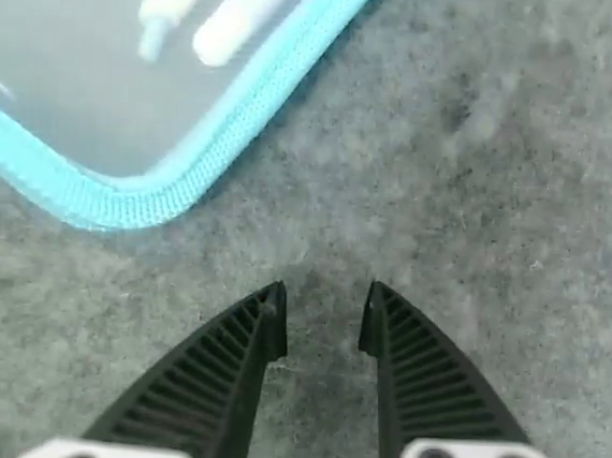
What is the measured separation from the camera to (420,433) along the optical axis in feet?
0.27

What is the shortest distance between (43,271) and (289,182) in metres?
0.07

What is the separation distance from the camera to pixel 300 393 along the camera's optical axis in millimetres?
135

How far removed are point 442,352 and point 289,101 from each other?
0.08 m

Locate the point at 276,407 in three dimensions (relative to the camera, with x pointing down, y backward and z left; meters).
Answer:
(0.049, -0.134, 0.008)

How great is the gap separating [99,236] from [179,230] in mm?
21

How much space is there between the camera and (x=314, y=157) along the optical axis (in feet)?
0.46

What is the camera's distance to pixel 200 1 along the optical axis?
0.467ft

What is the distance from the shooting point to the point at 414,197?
0.470 ft

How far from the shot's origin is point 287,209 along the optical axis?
13.9cm

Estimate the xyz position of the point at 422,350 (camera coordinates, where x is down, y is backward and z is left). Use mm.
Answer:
(25, -101, -24)

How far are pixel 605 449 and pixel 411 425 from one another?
0.331 feet

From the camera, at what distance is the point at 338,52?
0.14 metres

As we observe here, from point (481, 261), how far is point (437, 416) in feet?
0.23

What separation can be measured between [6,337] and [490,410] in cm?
11.9

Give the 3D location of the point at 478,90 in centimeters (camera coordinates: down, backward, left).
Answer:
(-4.3, -14.8, -5.4)

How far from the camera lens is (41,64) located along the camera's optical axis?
13.6cm

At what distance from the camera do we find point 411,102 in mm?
146
